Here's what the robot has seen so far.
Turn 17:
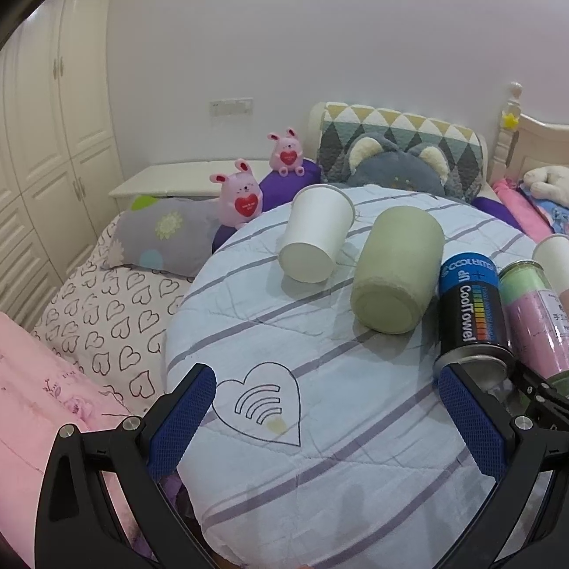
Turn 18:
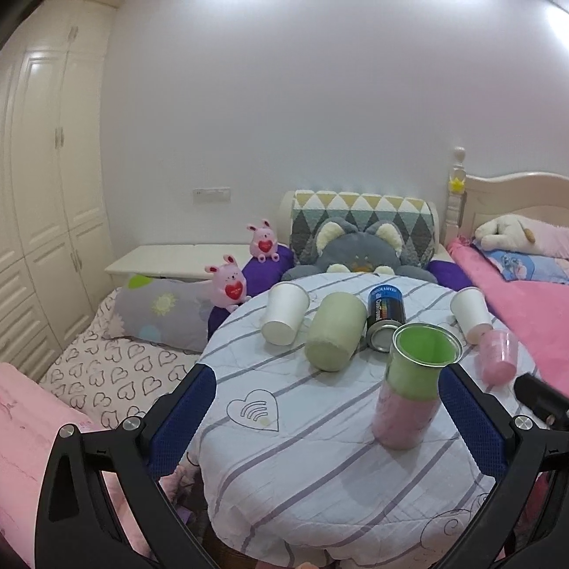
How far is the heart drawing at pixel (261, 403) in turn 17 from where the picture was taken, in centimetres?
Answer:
16.9 cm
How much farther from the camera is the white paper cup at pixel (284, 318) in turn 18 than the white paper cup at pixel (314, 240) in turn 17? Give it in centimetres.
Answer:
15.6 cm
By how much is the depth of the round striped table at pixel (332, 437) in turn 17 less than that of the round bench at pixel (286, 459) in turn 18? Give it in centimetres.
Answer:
8.2 cm
